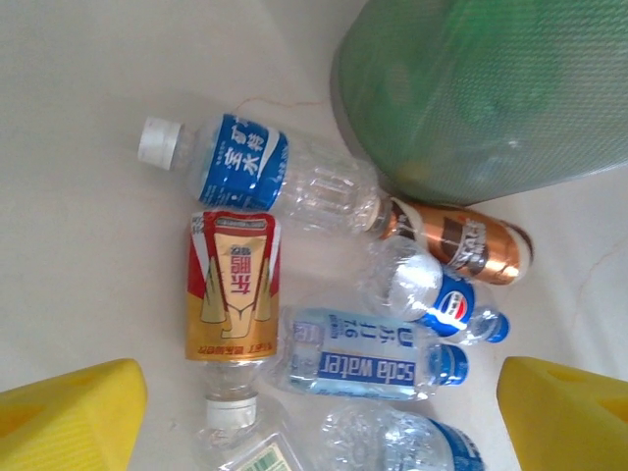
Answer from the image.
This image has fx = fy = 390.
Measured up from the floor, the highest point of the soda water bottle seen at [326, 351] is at 2.3 inches.
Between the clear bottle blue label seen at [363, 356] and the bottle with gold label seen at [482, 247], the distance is 5.6 inches.
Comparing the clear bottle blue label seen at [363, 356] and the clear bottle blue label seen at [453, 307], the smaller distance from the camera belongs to the clear bottle blue label seen at [363, 356].
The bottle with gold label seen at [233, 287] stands 2.3 inches high.
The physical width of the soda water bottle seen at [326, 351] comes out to 2.1 inches.
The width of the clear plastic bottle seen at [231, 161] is 2.2 inches.
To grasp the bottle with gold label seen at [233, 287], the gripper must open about 2.2 inches.
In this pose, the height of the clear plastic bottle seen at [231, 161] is 2.5 inches.
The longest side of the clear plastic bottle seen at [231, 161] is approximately 6.4 inches.
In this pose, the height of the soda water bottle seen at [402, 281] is 2.5 inches.
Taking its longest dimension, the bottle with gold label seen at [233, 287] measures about 4.4 inches.
